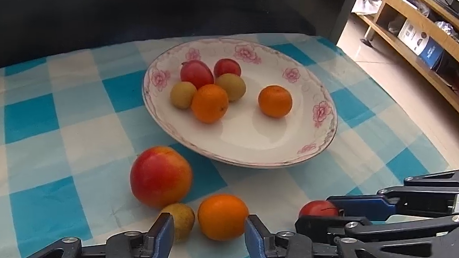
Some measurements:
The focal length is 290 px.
The big red fruit near x=162, y=175 measures 4.0 centimeters across.
The z-distance from the camera to the orange near x=222, y=213 is 18.0 centimeters.
Weighing the big red fruit near x=162, y=175 against the plate for camera distance, the nearer is the big red fruit.
